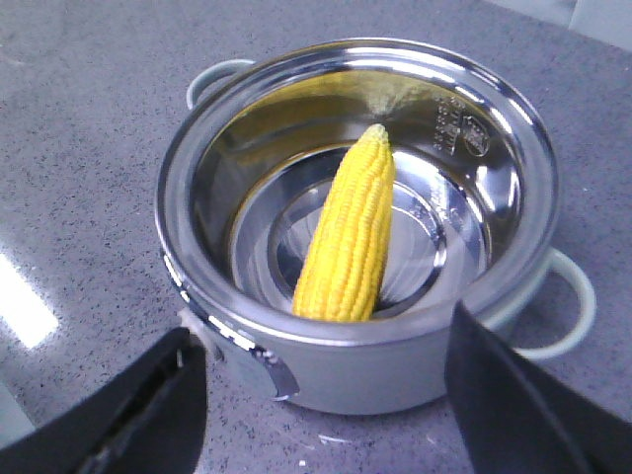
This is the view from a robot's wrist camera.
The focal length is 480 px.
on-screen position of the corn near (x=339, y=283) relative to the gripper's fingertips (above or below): Above.
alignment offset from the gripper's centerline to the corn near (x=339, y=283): 0.4 in to the right and 2.5 in down.
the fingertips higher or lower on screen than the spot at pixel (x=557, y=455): Higher.
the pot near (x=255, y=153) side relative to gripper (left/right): Left.
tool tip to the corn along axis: 6.3 in.
